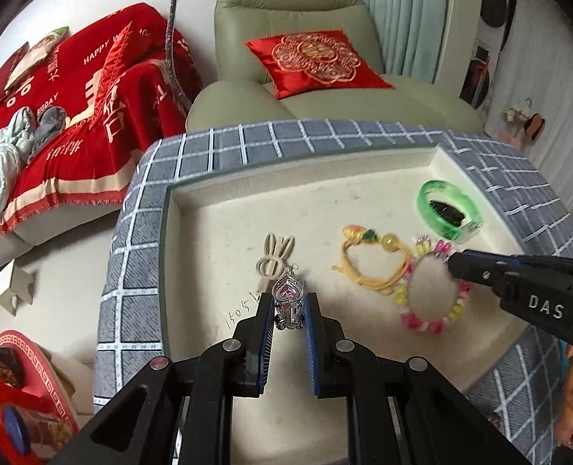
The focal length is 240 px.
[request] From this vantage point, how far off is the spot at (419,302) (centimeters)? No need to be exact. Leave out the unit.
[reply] 14
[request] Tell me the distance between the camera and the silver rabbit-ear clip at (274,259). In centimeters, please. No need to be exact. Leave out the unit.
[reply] 16
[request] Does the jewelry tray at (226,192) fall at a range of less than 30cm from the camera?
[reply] Yes
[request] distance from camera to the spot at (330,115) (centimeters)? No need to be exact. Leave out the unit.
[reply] 53
